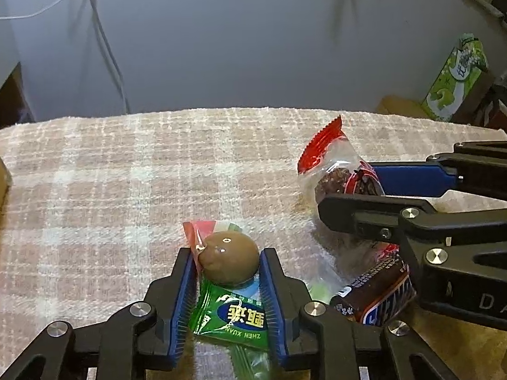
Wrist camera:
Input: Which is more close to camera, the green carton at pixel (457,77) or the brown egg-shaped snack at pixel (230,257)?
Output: the brown egg-shaped snack
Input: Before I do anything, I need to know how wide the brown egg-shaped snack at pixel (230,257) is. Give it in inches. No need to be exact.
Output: 1 inch
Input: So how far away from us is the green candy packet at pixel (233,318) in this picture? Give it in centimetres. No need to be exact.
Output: 10 centimetres
